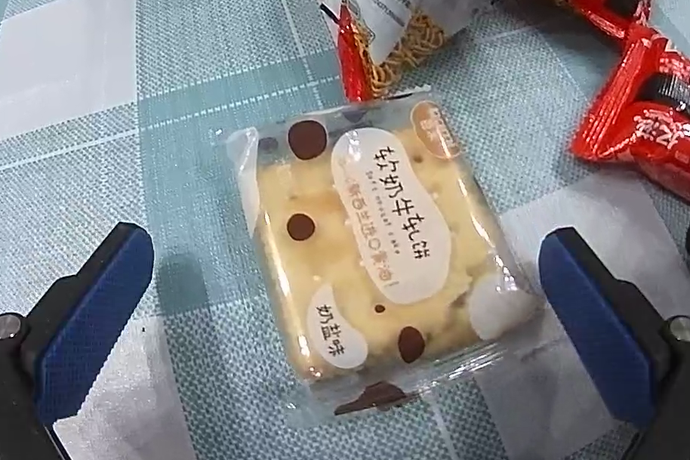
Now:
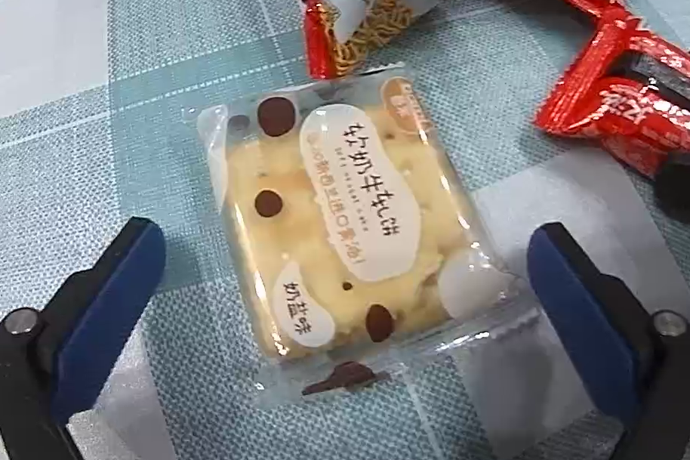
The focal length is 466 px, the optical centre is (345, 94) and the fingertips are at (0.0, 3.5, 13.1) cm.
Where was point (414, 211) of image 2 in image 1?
[444, 234]
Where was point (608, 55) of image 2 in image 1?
[636, 77]
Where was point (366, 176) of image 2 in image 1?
[397, 200]
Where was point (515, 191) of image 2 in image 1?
[542, 213]
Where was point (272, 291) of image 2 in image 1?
[306, 314]
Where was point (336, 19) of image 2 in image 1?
[371, 41]
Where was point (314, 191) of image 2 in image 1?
[346, 214]
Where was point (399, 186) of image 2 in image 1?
[430, 209]
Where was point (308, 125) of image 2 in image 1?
[339, 149]
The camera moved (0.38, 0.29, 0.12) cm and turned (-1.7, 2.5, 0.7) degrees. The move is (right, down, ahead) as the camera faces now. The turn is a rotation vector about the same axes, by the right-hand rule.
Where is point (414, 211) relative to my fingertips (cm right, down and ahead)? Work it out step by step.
Match in image 1: (444, 234)
Lens distortion: too large to triangulate
Depth ≈ 12.7 cm
Right of the camera = (x − centre x) × depth / focal length = (414 − 345) × 12.7 / 466 = 1.9 cm
Down from the camera = (y − centre y) × depth / focal length = (211 − 94) × 12.7 / 466 = 3.2 cm
From the fingertips = (right, down, depth) − fingertips = (1.9, 3.2, 12.7) − (0.0, 3.5, 13.1) = (1.9, -0.3, -0.4) cm
Is that point where the fingertips would close? yes
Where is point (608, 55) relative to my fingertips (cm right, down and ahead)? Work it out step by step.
Match in image 1: (636, 77)
Lens distortion: too large to triangulate
Depth ≈ 15.9 cm
Right of the camera ≈ 10.1 cm
Down from the camera ≈ -1.5 cm
From the fingertips = (right, down, depth) − fingertips = (10.1, -1.5, 15.9) − (0.0, 3.5, 13.1) = (10.1, -5.0, 2.8) cm
Is that point where the fingertips would close? no
